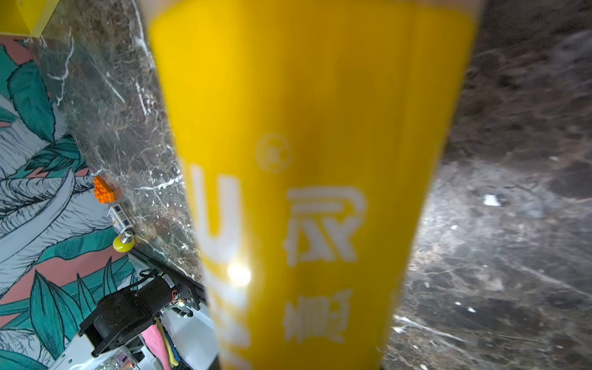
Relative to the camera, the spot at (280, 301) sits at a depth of 7.1 cm.
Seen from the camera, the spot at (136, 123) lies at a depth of 30.8 cm.
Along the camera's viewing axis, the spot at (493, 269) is 12.8 cm out.
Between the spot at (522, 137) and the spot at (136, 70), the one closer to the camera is the spot at (522, 137).
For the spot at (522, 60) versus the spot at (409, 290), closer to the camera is the spot at (522, 60).
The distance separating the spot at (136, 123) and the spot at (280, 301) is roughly 35.5 cm.
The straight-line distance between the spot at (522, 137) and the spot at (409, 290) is 12.0 cm.
